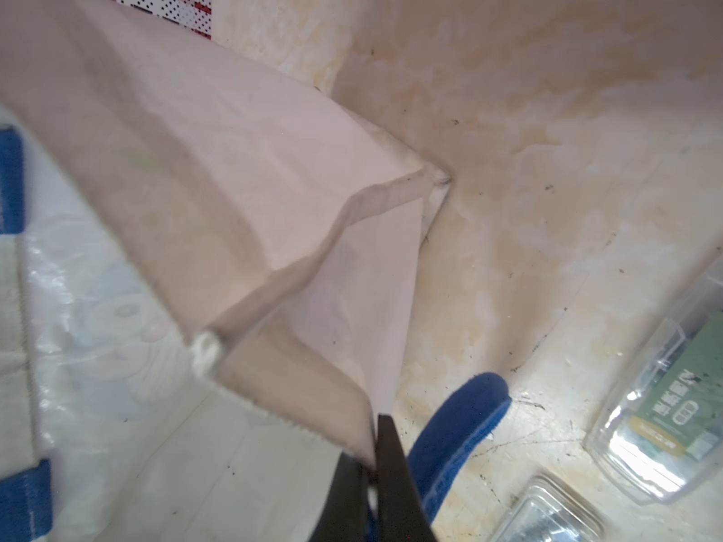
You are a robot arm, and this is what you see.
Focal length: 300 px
Roughly how far is point (470, 49) from point (423, 62) in the actual scene?
Options: 5.3 cm | 3.5 cm
3.5 cm

If I'm looking through this camera, how far away is point (340, 470)?
Options: 2.3 cm | 13.5 cm | 7.4 cm | 4.1 cm
7.4 cm

What's the camera depth reading for point (540, 168)?
Options: 18.8 cm | 10.0 cm
18.8 cm

